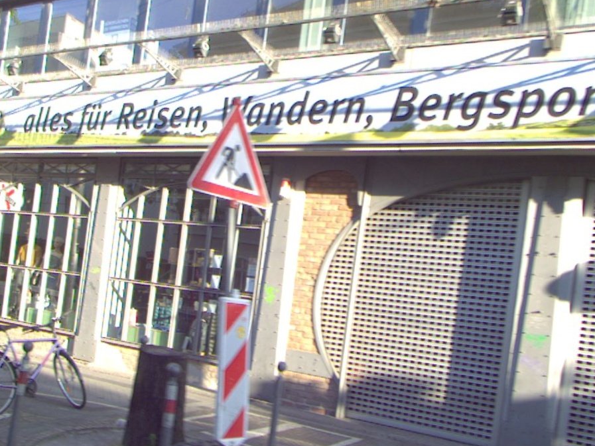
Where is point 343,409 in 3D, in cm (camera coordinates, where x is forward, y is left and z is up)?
(917, -65, -256)

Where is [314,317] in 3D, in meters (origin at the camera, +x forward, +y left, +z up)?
(9.61, -0.23, -1.35)

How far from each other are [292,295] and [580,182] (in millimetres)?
4081

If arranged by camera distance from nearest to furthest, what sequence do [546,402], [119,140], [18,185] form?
[546,402]
[119,140]
[18,185]

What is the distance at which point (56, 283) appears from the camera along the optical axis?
1303 centimetres

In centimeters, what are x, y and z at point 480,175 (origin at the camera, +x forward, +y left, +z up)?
(892, -237, 56)

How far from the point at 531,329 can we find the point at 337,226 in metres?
2.99

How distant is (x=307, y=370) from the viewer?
9.52m

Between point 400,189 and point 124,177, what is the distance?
16.8 ft

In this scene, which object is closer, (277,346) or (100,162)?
(277,346)

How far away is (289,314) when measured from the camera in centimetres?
978

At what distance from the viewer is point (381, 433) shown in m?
8.43

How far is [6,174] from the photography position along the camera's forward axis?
1316cm

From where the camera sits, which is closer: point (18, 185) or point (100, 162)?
point (100, 162)

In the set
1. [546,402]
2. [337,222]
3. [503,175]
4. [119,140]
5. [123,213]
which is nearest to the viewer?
[546,402]

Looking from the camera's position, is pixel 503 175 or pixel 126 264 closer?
pixel 503 175

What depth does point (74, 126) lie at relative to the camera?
1165cm

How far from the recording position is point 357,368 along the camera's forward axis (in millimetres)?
9390

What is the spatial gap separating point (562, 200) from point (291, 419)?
430 cm

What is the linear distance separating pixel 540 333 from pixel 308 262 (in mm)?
3333

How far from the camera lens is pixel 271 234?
10164 millimetres

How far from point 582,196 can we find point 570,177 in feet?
0.87

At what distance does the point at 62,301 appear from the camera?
1203 cm
